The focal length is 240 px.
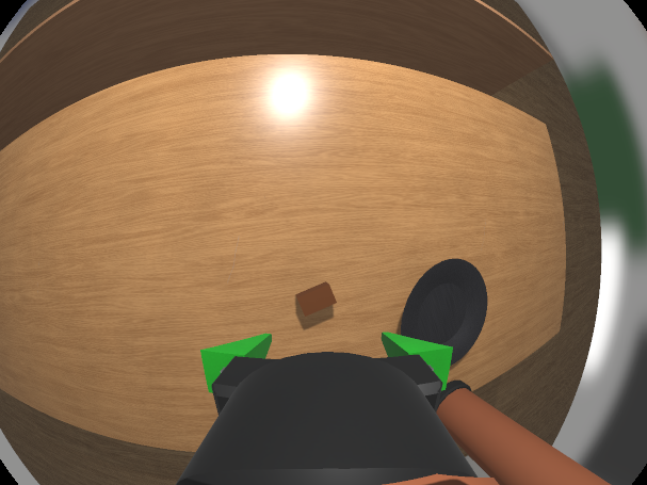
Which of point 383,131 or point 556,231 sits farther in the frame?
point 556,231

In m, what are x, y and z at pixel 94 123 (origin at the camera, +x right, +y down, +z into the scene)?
(-0.340, -0.180, 0.210)

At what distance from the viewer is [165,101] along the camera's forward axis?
23.7 centimetres

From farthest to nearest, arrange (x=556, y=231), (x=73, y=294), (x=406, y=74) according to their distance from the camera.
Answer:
(x=556, y=231) → (x=406, y=74) → (x=73, y=294)

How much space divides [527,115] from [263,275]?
2.196 feet

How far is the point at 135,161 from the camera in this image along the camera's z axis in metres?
0.230

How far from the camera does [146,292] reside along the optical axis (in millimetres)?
233

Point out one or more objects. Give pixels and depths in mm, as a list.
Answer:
- plate [447, 307]: 308 mm
- block [316, 298]: 255 mm

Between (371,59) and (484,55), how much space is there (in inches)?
12.17

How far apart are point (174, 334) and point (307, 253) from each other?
0.194 meters

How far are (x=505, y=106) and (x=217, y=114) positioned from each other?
555mm

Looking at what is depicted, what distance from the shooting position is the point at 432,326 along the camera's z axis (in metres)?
0.303

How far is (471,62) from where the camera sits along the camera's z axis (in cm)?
43.3

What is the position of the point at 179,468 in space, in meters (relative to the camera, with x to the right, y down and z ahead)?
(-0.918, 1.420, 0.840)

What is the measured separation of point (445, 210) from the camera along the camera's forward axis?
31.2cm

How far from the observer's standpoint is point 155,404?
0.227m

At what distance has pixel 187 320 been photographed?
24.4 centimetres

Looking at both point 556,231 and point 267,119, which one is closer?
point 267,119
